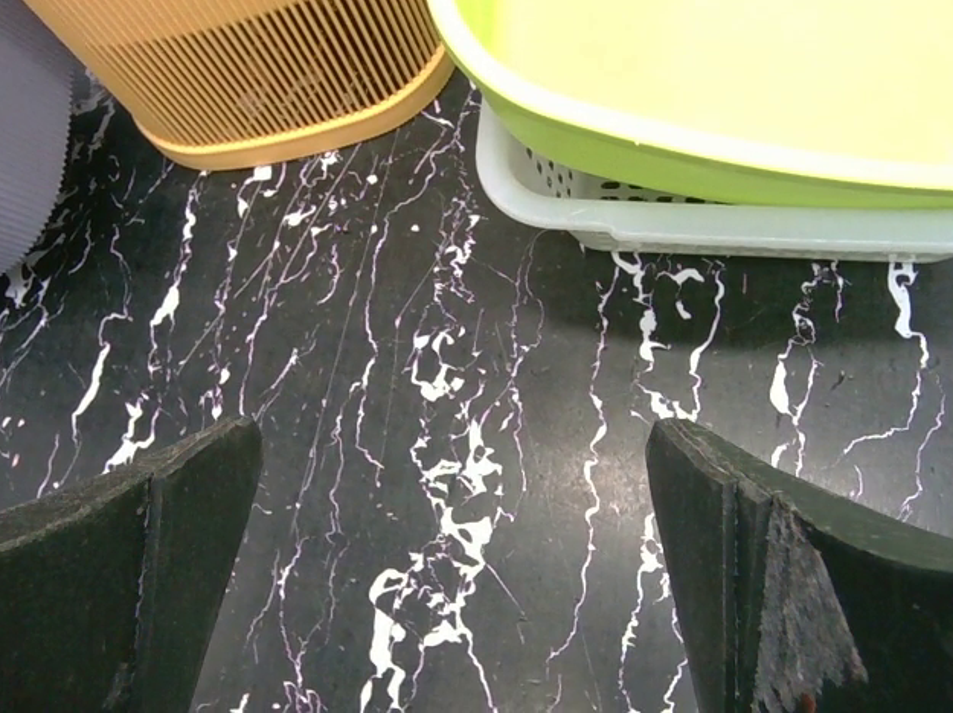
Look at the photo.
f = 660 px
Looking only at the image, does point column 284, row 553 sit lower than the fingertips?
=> yes
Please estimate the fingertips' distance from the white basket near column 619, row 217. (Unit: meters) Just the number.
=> 0.152
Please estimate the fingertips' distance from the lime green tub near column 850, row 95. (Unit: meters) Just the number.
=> 0.268
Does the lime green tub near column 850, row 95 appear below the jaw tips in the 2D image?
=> no
